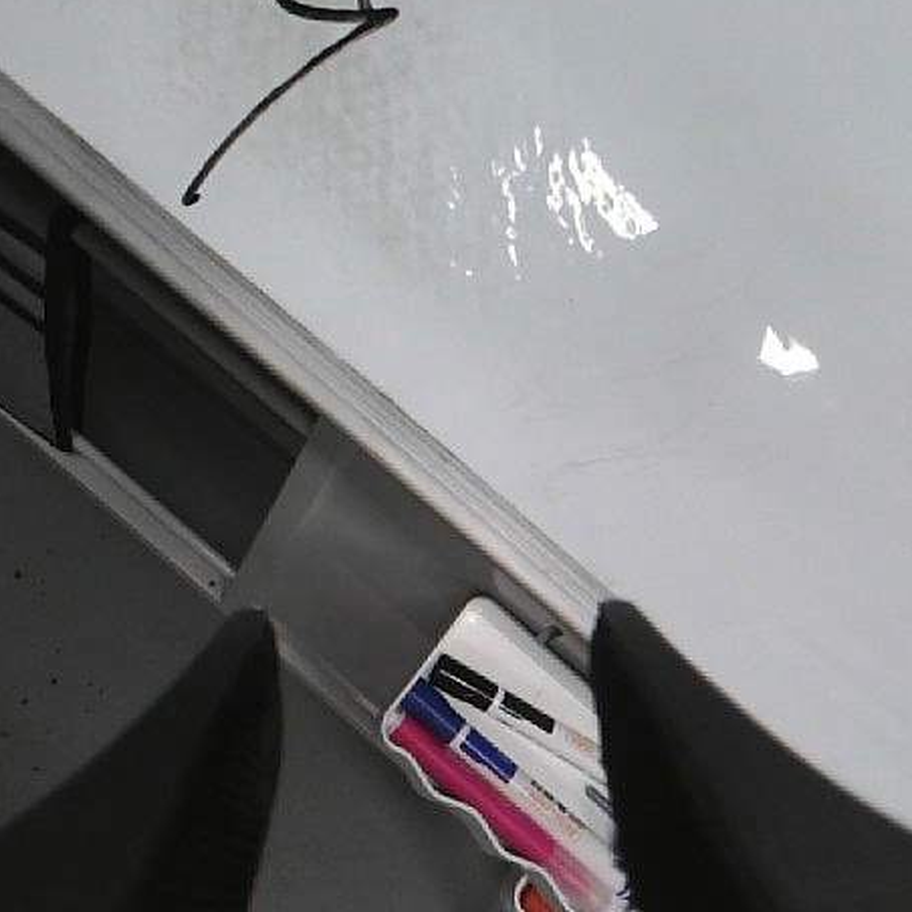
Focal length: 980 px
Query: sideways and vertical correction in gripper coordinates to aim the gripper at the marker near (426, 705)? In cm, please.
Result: left 0.4 centimetres / down 22.0 centimetres
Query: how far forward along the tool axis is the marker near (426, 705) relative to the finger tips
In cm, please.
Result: 28.2 centimetres
